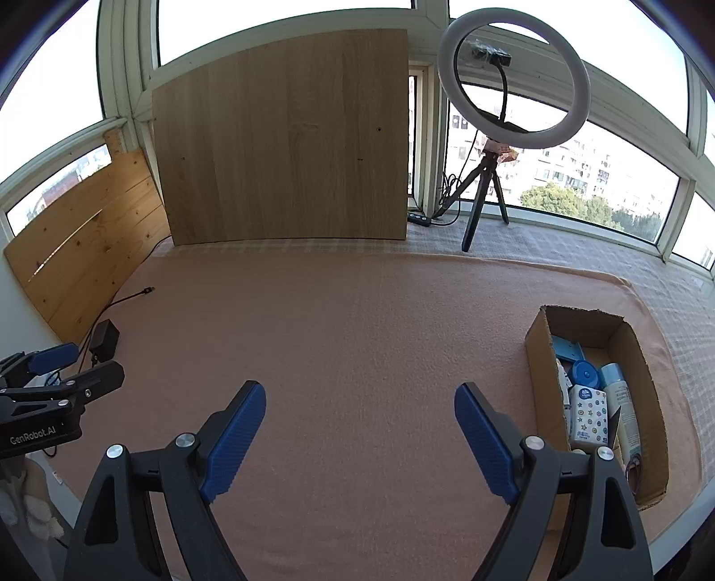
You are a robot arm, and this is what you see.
Q1. Quick one: depth of pixel (503,396)? Reply in plain English.
A1. From where the picture was taken, pixel (503,396) is about 27.5 cm away.

Q2. Depth difference? the tripod at (487,165) vs. the blue-lidded jar at (586,373). Reply in plain English.
A2. From the viewpoint, the tripod at (487,165) is farther than the blue-lidded jar at (586,373) by approximately 16.8 cm.

Q3. Estimate the distance between the camera and the cardboard box at (543,358). Reply in plain English.
A3. The picture puts the cardboard box at (543,358) at a depth of 25.6 cm.

Q4. I want to know how far the pink blanket at (358,335) is from the camera. Reply in plain English.
A4. From the lens, the pink blanket at (358,335) is about 35.1 cm away.

